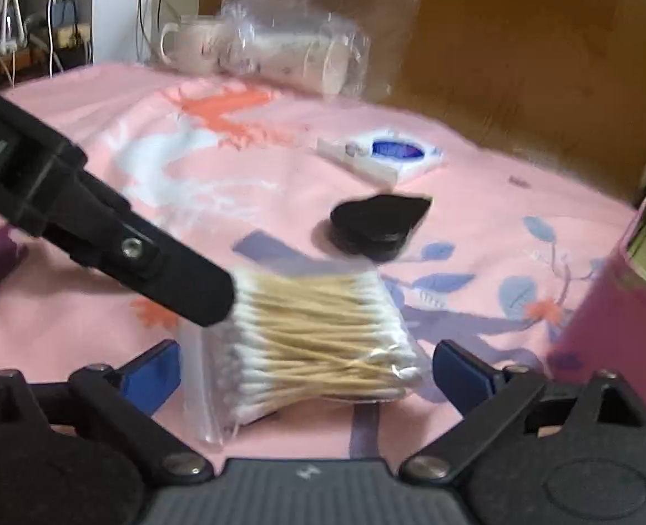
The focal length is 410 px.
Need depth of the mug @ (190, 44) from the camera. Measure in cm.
47.7
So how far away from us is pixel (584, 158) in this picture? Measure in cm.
40.1
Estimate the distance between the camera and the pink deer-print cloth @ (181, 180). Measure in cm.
25.4
